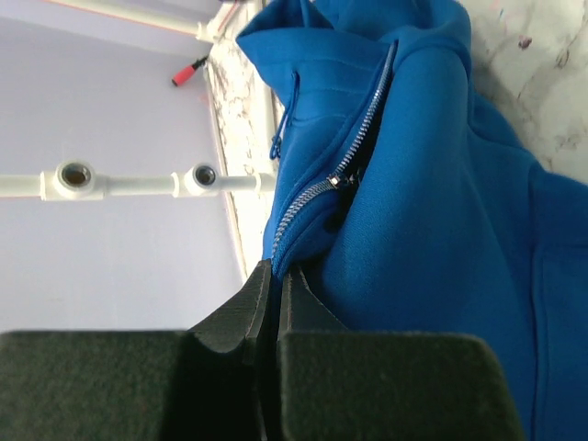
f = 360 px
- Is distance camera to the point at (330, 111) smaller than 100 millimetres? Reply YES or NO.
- NO
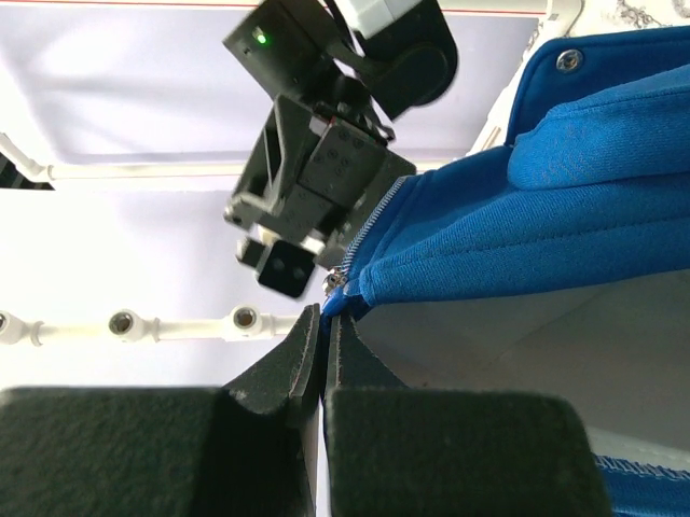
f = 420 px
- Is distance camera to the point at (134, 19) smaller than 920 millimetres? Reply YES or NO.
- YES
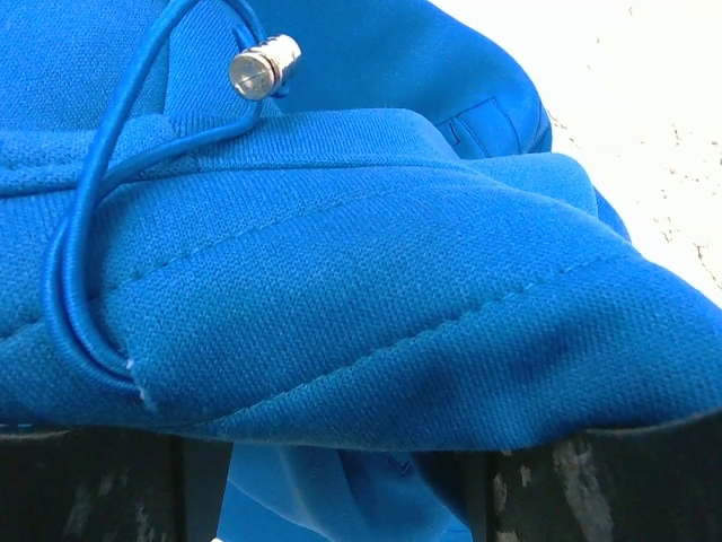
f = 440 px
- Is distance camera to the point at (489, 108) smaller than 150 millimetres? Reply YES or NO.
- NO
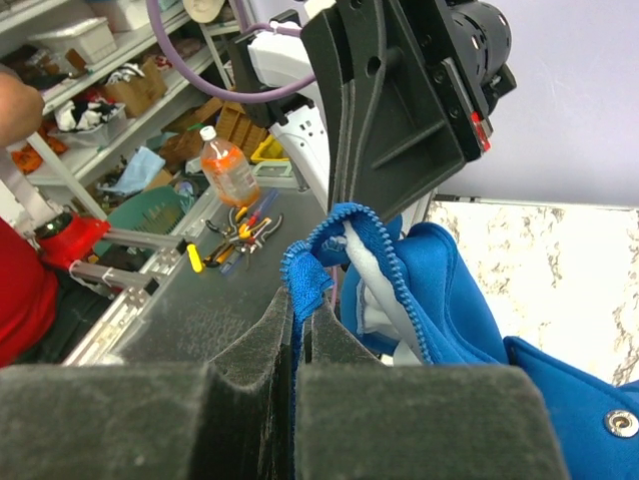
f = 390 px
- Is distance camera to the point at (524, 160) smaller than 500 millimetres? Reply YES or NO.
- NO
